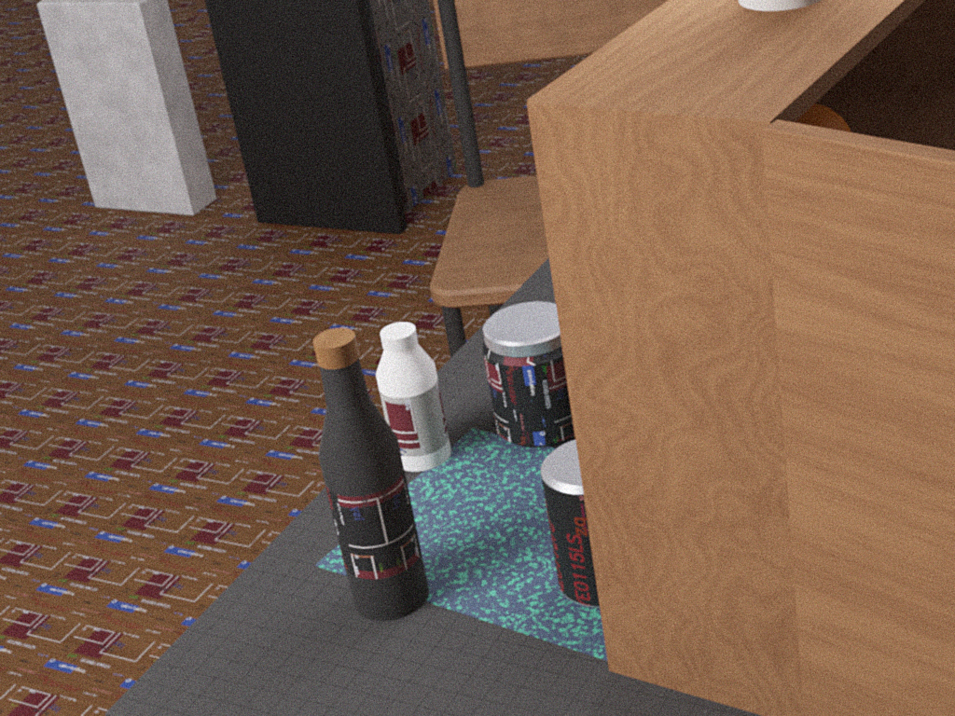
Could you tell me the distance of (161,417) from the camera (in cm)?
313.6

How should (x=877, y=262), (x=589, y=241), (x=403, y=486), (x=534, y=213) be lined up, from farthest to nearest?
(x=534, y=213) → (x=403, y=486) → (x=589, y=241) → (x=877, y=262)

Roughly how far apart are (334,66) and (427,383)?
2316mm

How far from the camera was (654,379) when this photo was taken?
0.986 meters

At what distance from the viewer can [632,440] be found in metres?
1.020

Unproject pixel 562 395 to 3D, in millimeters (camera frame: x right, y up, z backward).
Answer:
(73, -33, -1387)

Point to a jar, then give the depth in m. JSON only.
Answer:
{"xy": [528, 375], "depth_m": 1.370}

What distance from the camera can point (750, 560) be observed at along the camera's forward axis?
3.331 ft

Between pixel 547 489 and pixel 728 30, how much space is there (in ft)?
1.183

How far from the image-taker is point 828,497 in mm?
938

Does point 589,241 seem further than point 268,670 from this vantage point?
No

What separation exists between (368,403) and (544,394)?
0.254 meters

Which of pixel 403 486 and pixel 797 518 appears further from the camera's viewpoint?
pixel 403 486

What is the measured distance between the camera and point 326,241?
3.758 metres

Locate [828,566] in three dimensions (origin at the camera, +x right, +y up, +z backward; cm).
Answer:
(21.0, -12.5, -96.5)

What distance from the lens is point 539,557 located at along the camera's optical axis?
126.9cm

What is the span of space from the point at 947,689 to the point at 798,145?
1.107 ft

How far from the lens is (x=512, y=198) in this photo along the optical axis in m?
2.644
